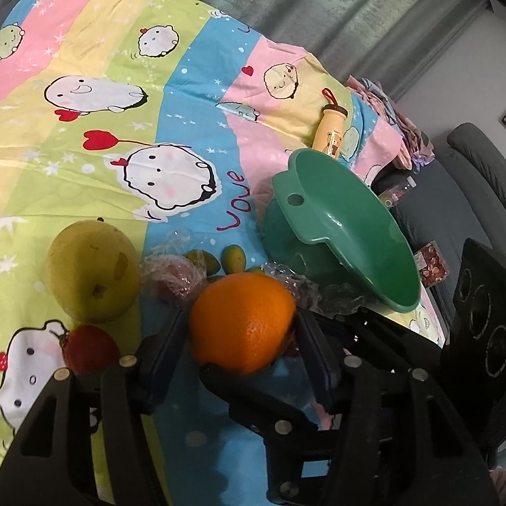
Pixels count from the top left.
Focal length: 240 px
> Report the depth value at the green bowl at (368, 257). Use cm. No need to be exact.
The depth of the green bowl at (368, 257) is 31 centimeters.
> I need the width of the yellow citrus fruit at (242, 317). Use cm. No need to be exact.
Width-wise, the yellow citrus fruit at (242, 317) comes in at 5 centimeters.
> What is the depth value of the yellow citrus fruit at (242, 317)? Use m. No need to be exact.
In camera coordinates, the yellow citrus fruit at (242, 317) has a depth of 0.10 meters.
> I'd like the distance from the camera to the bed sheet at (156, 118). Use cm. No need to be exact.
From where the picture was taken, the bed sheet at (156, 118) is about 27 centimeters away.
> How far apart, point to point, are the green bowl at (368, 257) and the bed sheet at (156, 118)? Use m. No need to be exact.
The distance of the green bowl at (368, 257) from the bed sheet at (156, 118) is about 0.35 meters.
